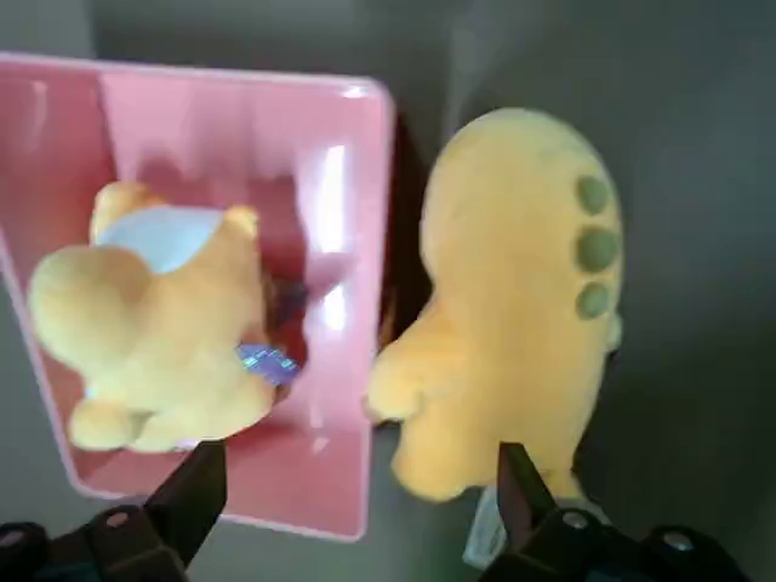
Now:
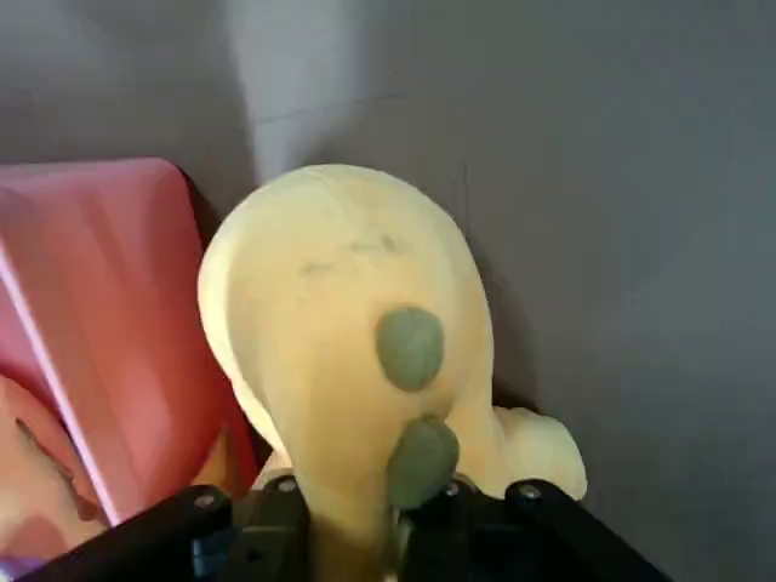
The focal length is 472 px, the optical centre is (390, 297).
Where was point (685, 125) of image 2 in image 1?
[709, 125]
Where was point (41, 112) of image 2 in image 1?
[302, 58]
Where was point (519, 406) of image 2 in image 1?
hidden
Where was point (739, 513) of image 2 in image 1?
[702, 390]
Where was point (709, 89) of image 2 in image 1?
[726, 105]
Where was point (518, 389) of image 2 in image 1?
hidden
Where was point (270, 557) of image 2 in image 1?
on the gripper
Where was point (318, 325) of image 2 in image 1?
[533, 188]
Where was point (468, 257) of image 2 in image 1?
hidden
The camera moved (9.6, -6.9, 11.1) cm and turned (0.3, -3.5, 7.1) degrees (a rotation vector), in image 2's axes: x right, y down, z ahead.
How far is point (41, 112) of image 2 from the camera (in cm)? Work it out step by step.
Match in image 1: (302, 58)
Lens distortion: small
Corrected for the turn = (302, 58) rotated by (-0.3, 3.5, -7.1) degrees = (303, 75)
Parallax in x = 303 - 41 = 262 px
Pixels from centre = 303 - 390 = -87 px
Depth = (focal length * move right - pixels from centre * move ahead) / parallax = (472 * 9.6 - (-87) * 11.1) / 262 = (4531.2 - (-965.7)) / 262 = 5496.9 / 262 = 21.0 cm
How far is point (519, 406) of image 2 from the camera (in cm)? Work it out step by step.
Match in image 1: hidden, so can't triangulate
Estimated depth ≈ 23.3 cm
